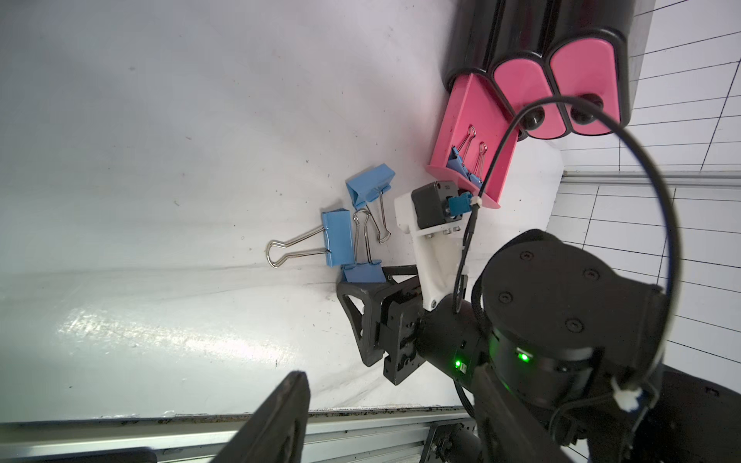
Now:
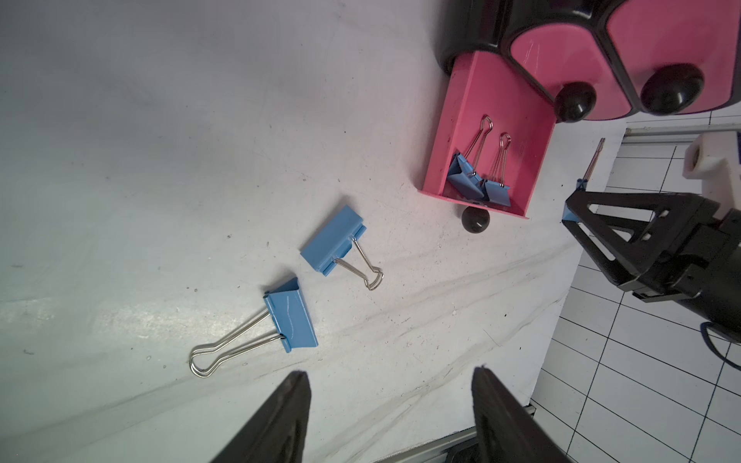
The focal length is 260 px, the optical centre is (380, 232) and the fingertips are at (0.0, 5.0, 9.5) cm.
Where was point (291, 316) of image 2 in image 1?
[338, 234]
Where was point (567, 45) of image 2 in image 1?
[527, 75]
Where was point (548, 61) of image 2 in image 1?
[516, 86]
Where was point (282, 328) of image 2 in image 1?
[330, 244]
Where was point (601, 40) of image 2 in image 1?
[547, 73]
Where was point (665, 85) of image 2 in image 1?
[583, 105]
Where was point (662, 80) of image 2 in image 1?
[581, 102]
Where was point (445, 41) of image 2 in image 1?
[449, 67]
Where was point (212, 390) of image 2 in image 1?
[276, 283]
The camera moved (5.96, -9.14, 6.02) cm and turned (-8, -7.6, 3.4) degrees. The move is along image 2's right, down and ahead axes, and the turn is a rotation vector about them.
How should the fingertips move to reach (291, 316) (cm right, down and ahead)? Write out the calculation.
In image 1: (338, 234)
Lens distortion: small
With the camera's turn undone = (338, 234) rotated by (8, 7.6, -3.4) degrees = (372, 199)
Shift in y = 199 − 316 = -117 px
Pixels from centre = 199 − 232 = -33 px
Depth = (focal length × move down − pixels from centre × move ahead) ÷ shift = (260 × (-9.14) − (-33) × 6.02) ÷ (-117) = (-2376.4 − (-198.66)) ÷ (-117) = -2177.74 ÷ (-117) = 18.6 cm
Right of the camera ≈ -6.4 cm
Down from the camera ≈ 5.6 cm
From the fingertips = (right, down, depth) − fingertips = (-6.4, 5.6, 18.6) − (0.0, 5.0, 9.5) = (-6.4, 0.6, 9.1) cm
Between the fingers? no
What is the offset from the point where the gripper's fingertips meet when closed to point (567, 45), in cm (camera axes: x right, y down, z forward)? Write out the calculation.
In image 1: (527, 75)
Lens distortion: small, but non-square pixels can throw off triangulation
Estimated depth ≈ 18.4 cm
Right of the camera ≈ 13.2 cm
Down from the camera ≈ -12.4 cm
From the fingertips = (right, down, depth) − fingertips = (13.2, -12.4, 18.4) − (0.0, 5.0, 9.5) = (13.2, -17.4, 8.9) cm
Between the fingers? no
